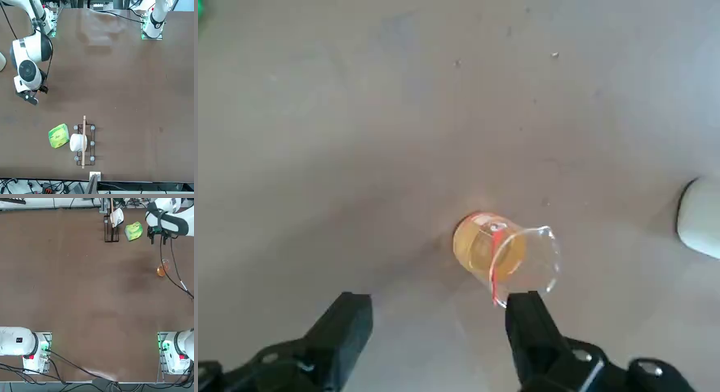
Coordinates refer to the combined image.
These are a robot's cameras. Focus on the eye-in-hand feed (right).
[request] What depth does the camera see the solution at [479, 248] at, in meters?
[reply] 0.304 meters
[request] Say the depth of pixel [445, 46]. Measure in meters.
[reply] 0.315 meters
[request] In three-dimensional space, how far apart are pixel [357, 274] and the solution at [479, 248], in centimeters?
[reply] 12.9 centimeters
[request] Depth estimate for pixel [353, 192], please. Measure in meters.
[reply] 0.306 meters
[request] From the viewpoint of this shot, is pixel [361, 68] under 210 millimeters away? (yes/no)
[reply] No
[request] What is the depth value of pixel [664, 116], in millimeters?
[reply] 457 millimeters
